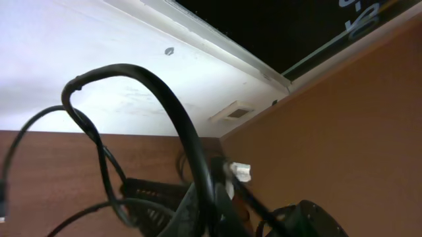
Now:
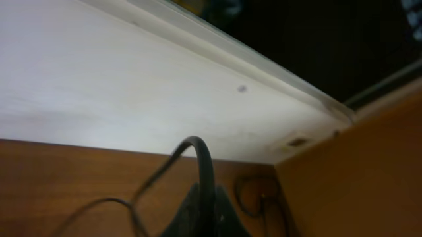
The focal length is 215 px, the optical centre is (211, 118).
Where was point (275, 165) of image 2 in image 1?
[221, 139]
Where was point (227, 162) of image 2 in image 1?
[168, 137]
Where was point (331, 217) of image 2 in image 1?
[271, 182]
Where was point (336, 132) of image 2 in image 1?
[275, 102]
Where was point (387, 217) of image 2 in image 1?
[315, 176]
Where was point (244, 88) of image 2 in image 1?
[172, 51]
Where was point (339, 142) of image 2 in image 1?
[278, 111]
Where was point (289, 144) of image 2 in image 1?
[231, 115]
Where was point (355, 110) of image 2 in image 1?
[291, 81]
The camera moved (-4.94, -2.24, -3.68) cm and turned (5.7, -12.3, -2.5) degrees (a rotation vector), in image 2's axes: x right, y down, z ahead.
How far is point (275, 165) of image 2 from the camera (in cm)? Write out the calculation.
Same point in image 1: (221, 139)
Lens distortion: small
Corrected for the turn = (221, 139) rotated by (-5.7, 12.3, 2.5) degrees = (268, 164)
Shift in x = 268 - 275 = -7 px, too small to triangulate
Depth ~ 100.9 cm
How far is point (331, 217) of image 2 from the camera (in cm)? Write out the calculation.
Same point in image 1: (271, 182)
Lens distortion: small
Corrected for the turn = (271, 182) rotated by (-5.7, 12.3, 2.5) degrees = (325, 217)
Shift in x = 325 - 331 = -6 px, too small to triangulate
Depth ~ 78.6 cm
